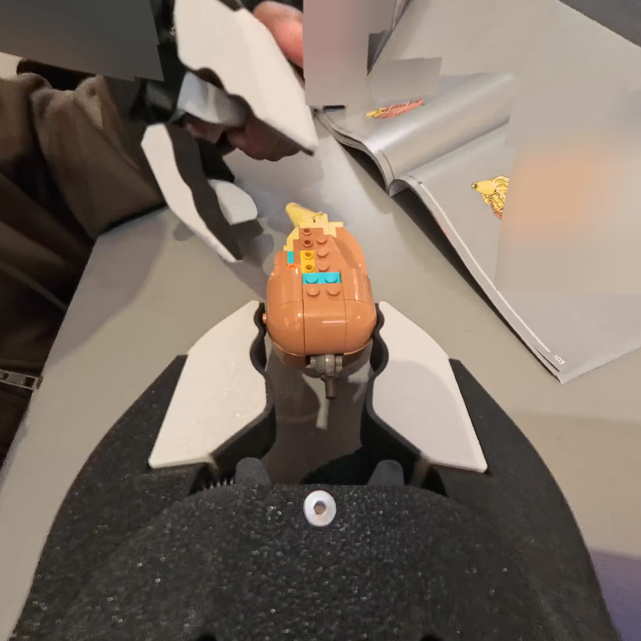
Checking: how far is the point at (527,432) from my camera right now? 5.3 inches
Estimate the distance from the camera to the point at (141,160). 6.5 inches
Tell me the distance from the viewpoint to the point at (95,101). 9.4 inches
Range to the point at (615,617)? 4.0 inches
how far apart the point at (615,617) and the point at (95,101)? 18.0 inches
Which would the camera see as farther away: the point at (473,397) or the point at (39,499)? the point at (39,499)
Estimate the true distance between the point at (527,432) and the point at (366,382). 3.3 inches
